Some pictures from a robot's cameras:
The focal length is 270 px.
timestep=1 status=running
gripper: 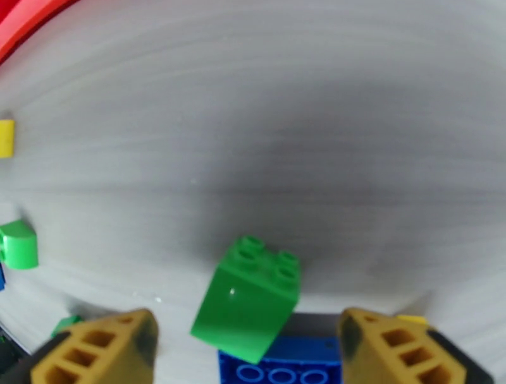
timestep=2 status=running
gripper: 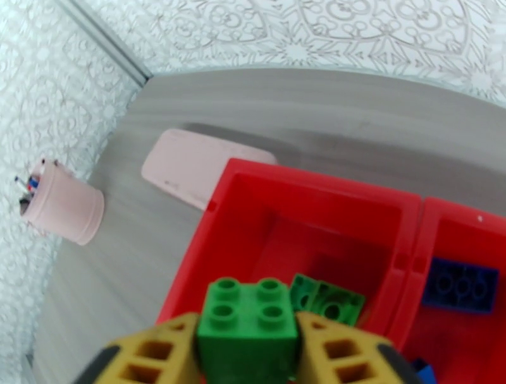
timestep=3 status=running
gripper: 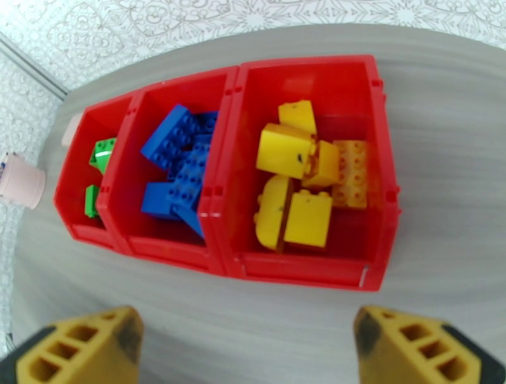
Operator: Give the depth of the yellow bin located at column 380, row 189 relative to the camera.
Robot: It's roughly 15.1 centimeters from the lens.
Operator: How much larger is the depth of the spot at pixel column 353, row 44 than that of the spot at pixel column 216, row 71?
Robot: Roughly 5.7 centimeters.
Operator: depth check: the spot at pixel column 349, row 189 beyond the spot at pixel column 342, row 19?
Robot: no
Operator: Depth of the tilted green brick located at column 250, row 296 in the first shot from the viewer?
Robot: I'd estimate 8.5 centimeters.
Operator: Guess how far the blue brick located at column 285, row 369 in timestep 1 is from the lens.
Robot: It's about 10.2 centimeters away.
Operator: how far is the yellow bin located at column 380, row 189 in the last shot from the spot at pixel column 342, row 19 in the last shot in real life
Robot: About 31.7 centimeters, straight-line.
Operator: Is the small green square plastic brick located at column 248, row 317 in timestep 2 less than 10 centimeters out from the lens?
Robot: yes
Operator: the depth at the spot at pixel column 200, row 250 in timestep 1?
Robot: 12.1 centimeters from the camera.
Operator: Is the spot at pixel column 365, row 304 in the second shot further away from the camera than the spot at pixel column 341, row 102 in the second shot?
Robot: no
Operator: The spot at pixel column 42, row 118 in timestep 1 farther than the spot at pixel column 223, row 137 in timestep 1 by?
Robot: About 2.1 centimeters further away.
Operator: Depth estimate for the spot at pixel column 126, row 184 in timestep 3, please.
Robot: 23.9 centimeters.
